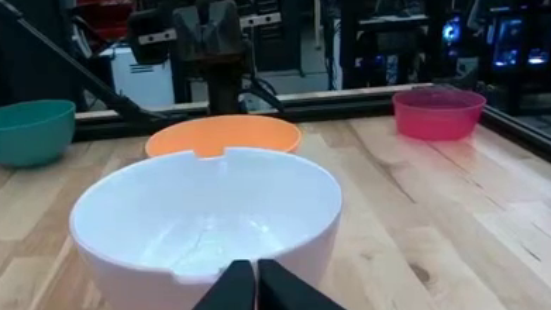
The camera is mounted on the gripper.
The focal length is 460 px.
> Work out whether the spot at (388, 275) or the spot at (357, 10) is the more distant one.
Looks like the spot at (357, 10).
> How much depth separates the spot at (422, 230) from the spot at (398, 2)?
2.27 metres behind.
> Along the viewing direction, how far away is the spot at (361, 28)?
2.64 metres.
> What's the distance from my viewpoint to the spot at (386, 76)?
2.79 metres.
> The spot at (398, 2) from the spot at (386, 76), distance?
About 0.40 metres apart.
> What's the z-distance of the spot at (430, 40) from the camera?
It's about 2.71 metres away.
